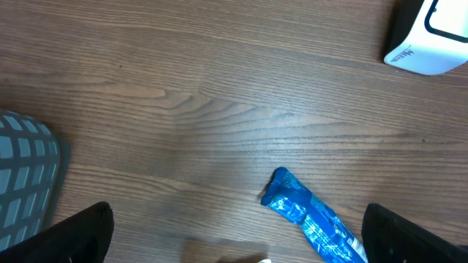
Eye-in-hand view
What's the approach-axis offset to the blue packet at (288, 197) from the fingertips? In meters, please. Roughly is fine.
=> 0.17 meters
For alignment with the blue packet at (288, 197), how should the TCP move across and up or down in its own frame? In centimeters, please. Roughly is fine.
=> Right by 7 centimeters / down by 14 centimeters
